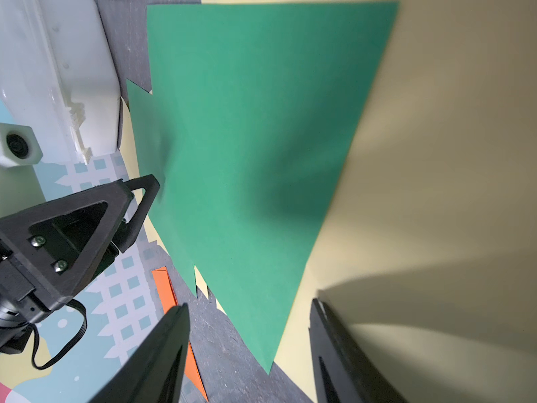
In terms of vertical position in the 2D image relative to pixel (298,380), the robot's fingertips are further up.
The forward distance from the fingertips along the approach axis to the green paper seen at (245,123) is 5cm.
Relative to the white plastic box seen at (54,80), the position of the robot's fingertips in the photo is lower.
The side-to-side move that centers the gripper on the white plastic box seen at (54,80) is 24cm left.
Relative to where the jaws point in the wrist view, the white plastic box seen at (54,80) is 8cm up.
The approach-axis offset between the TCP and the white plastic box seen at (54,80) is 24cm.
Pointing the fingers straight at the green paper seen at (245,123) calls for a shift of 0cm left and 7cm up.
